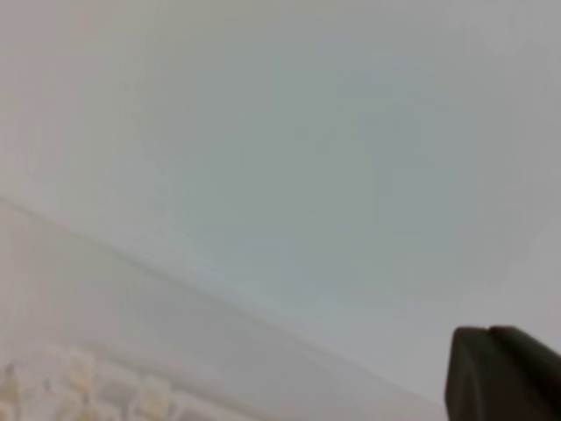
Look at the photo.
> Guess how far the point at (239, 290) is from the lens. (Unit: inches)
16.5 inches
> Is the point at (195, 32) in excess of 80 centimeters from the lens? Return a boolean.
false
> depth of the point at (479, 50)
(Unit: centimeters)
34.9 centimeters
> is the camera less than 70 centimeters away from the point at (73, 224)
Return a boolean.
true
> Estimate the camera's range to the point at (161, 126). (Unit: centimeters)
38.6 centimeters
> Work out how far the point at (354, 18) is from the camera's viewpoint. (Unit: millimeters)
345 millimeters
